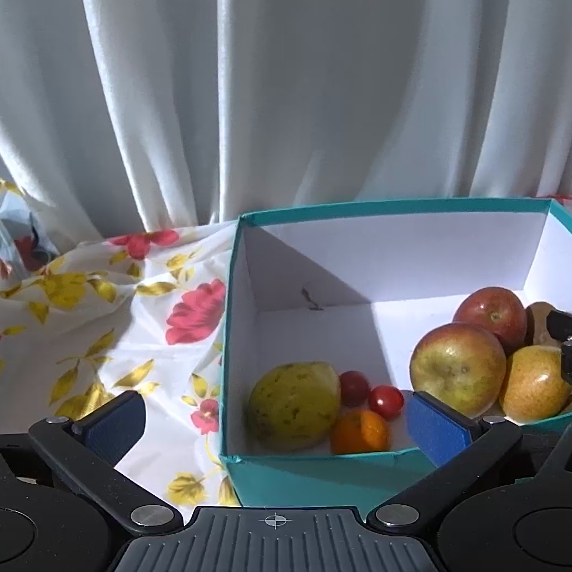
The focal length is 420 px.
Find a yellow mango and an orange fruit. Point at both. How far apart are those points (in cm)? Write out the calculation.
Yellow mango: at (292, 404), depth ≈ 25.2 cm
Orange fruit: at (360, 432), depth ≈ 25.2 cm
Offset in the image plane ≈ 4.8 cm
Depth offset = 25.2 - 25.2 = 0.0 cm
Total distance = √(offset in the image plane² + depth offset²) = √(4.8² + 0.0²) = 4.8 cm
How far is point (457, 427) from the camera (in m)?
0.098
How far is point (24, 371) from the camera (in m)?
0.355
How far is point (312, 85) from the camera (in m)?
0.407
